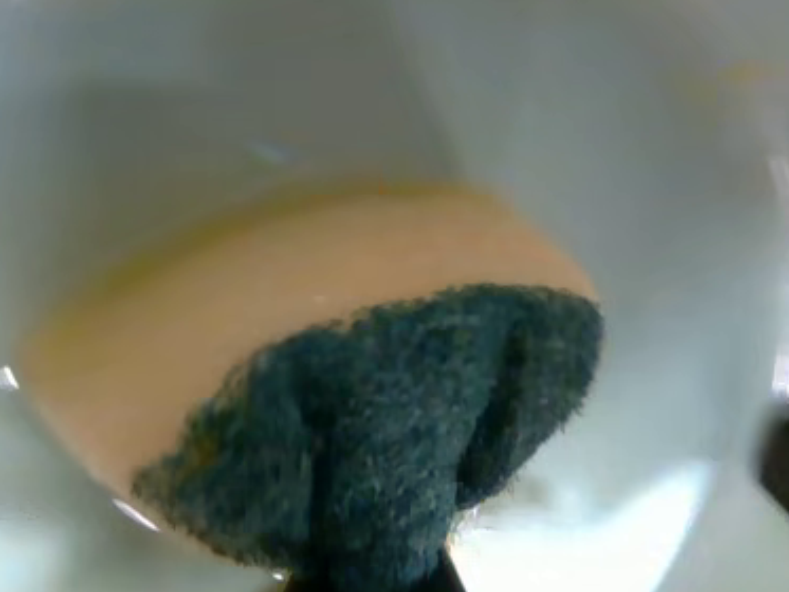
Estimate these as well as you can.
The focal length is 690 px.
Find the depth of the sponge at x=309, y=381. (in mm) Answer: 77 mm
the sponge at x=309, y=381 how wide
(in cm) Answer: 5.0 cm
